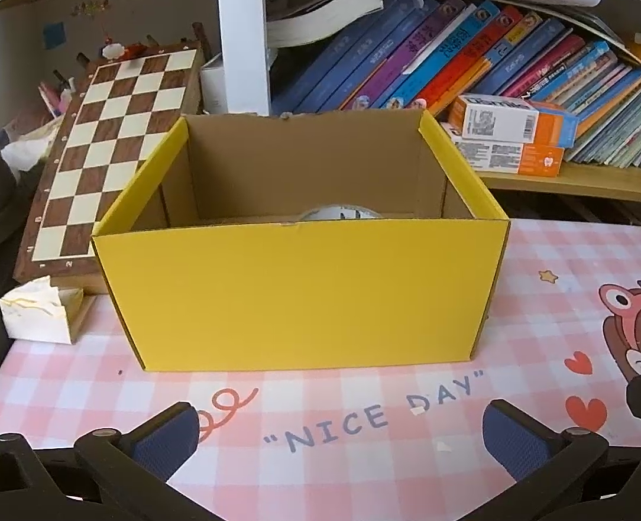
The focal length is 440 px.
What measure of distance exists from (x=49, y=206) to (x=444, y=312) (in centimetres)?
35.9

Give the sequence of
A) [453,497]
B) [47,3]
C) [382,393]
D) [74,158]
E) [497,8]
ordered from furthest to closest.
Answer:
[47,3] → [497,8] → [74,158] → [382,393] → [453,497]

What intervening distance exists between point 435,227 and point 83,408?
0.26 m

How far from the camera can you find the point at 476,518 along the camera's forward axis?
0.06 meters

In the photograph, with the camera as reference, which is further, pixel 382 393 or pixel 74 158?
pixel 74 158

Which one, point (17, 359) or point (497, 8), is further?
point (497, 8)

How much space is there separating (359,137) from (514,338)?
234 mm

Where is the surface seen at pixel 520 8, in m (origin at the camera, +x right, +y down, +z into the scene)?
(0.228, -0.303, 0.421)

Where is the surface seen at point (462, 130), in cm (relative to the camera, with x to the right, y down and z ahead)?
(15.1, -14.2, 44.6)

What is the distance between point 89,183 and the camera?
36.9 centimetres

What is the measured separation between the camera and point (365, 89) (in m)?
0.48

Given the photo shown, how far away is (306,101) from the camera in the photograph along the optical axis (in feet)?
1.61

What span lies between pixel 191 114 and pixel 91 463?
42.1 cm

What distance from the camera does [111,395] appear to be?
280mm

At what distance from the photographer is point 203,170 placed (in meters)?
0.43

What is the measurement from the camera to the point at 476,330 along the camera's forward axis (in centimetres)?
28.2

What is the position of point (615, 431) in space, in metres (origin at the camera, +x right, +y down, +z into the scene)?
(0.204, 0.115, 0.239)

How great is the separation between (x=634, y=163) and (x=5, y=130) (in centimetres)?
93.3

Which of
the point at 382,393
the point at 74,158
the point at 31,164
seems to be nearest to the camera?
the point at 382,393

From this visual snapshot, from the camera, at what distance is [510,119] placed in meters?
0.43

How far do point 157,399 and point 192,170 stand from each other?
0.24 metres

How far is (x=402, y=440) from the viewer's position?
25.1cm
